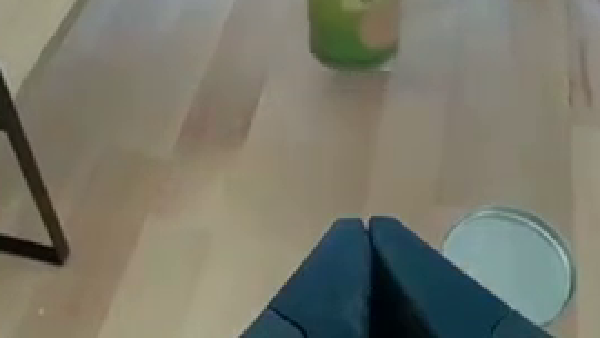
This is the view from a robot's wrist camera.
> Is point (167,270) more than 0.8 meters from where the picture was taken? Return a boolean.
False
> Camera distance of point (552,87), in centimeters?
57.2 centimeters
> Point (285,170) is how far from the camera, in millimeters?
509 millimeters
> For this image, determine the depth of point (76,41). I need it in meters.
0.571 meters
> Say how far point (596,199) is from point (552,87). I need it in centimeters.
10.6 centimeters
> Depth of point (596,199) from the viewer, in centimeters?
51.1 centimeters
